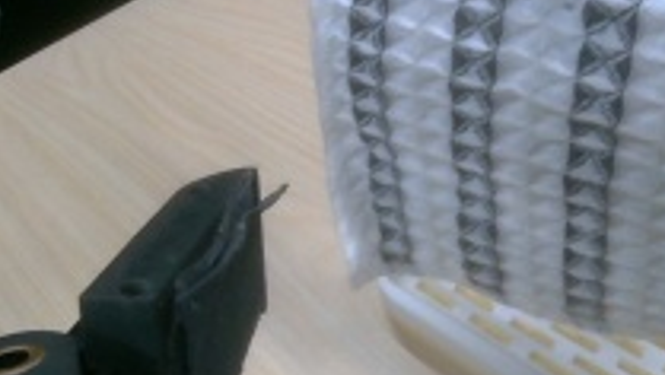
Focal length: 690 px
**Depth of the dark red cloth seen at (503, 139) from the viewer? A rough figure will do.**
The camera can't see the dark red cloth from here.

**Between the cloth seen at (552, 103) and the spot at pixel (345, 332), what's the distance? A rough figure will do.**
Close to 0.19m.

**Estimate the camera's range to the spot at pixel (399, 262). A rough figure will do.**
Around 0.26m.

